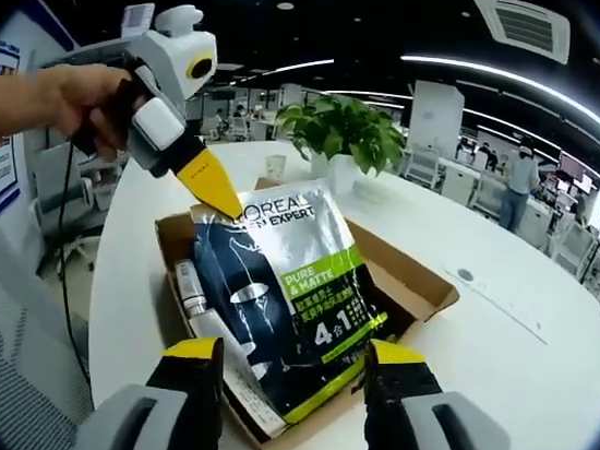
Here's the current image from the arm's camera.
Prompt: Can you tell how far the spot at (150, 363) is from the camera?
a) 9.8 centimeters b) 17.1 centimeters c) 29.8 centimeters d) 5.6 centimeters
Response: b)

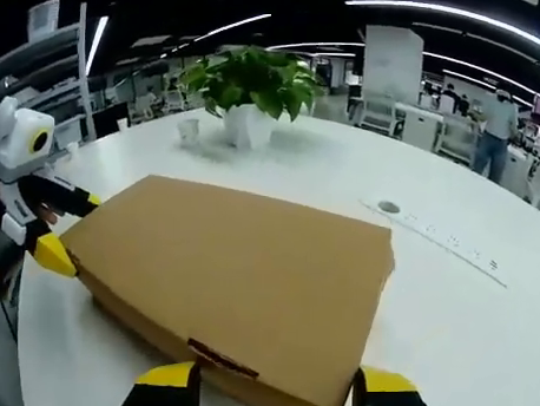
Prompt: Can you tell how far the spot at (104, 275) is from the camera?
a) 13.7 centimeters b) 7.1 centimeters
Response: a)

